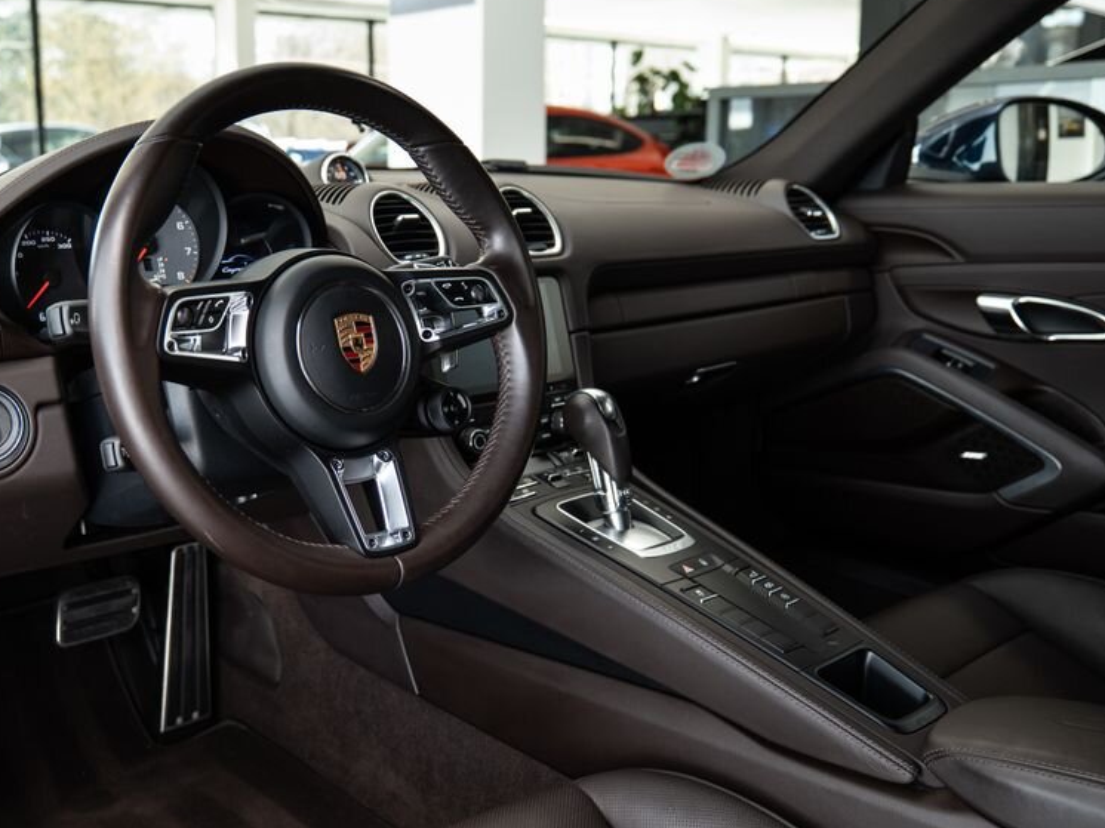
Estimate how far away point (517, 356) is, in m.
0.653
